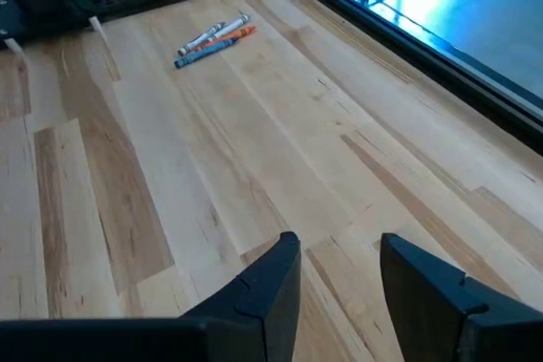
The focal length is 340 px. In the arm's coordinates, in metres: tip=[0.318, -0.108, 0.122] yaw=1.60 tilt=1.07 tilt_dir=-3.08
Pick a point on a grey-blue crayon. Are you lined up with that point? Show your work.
Grey-blue crayon: pixel (185, 61)
Where the gripper would land, going straight down: (343, 358)
Gap right in the image ≈ -0.177 m
Gap up in the image ≈ 0.336 m
Image right, in the arm's axes = (cos(yaw), sin(yaw)) = (cos(1.60), sin(1.60)) = (-0.029, 1.000)
Image up, in the arm's axes = (-sin(yaw), cos(yaw)) = (-1.000, -0.029)
Move = gap right × image right + gap up × image up = -0.177 × (-0.029, 1.000) + 0.336 × (-1.000, -0.029) = (-0.331, -0.187) m
Target = tip + move = (0.318, -0.108) + (-0.331, -0.187) = (-0.013, -0.295) m
Length of the move = √((-0.331)² + (-0.187)²) = 0.380 m
Lined up (within 0.02 m)? 0.380 ≥ 0.02, so no
